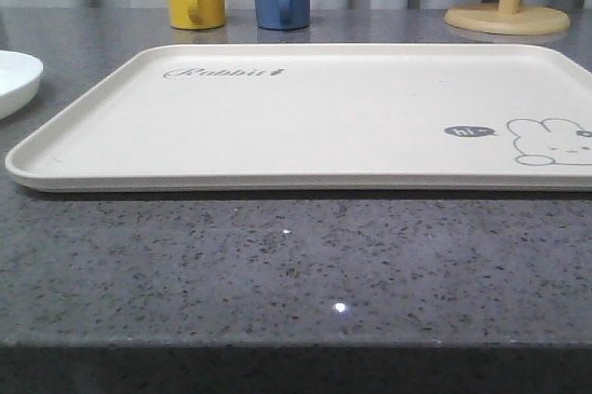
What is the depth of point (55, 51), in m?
0.80
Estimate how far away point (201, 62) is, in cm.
50.0
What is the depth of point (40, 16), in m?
0.78
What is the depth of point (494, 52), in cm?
50.3
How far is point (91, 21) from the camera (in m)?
0.80
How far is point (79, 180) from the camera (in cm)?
26.4
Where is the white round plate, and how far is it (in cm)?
(16, 76), 45.0 cm
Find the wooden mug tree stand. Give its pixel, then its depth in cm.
(510, 17), 66.3 cm
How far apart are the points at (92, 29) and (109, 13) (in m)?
0.05
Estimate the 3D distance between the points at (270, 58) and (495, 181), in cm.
29.7
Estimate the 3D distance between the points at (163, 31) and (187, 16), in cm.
18.3
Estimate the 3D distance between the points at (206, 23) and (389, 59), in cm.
25.2
